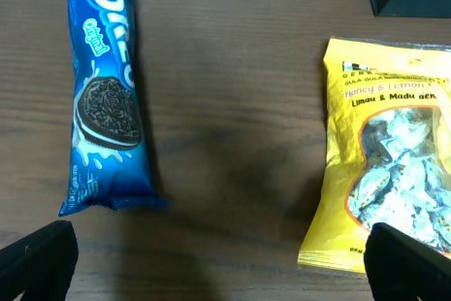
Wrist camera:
Operator: the move, not forward, that aims the claw at the yellow sweet bag @ (415, 93)?
Robot: Right: 114 mm, up: 10 mm
Operator: How far is the blue Oreo pack @ (110, 166) from the end of the gripper fingers?
Robot: 88 mm
Operator: How far does the TCP still need to travel forward to reach the level of the yellow sweet bag @ (415, 93)?
Robot: 99 mm
